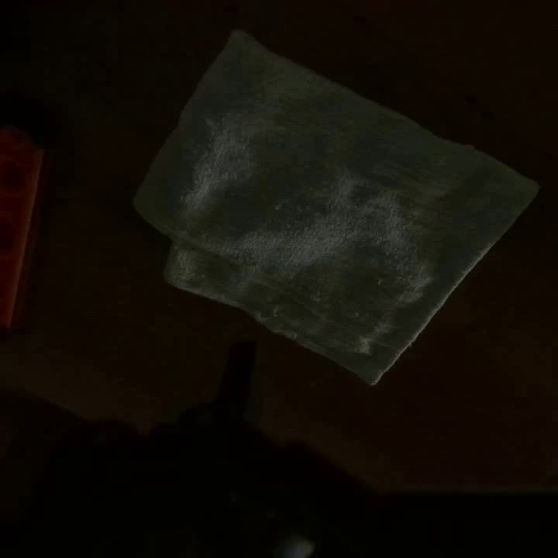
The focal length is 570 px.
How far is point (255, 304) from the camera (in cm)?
47.8
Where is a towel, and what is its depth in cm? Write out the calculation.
Pixel: (332, 214)
Edges: (168, 138), (457, 283)
Apparent size = sqrt((457 - 168)^2 + (283 - 138)^2) = 323 px
Actual size: about 24.3 cm
Distance = focal length * actual size / apparent size = 570 * 24.3 / 323 = 42.9 cm
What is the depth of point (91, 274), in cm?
48.8
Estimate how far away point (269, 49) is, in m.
0.373
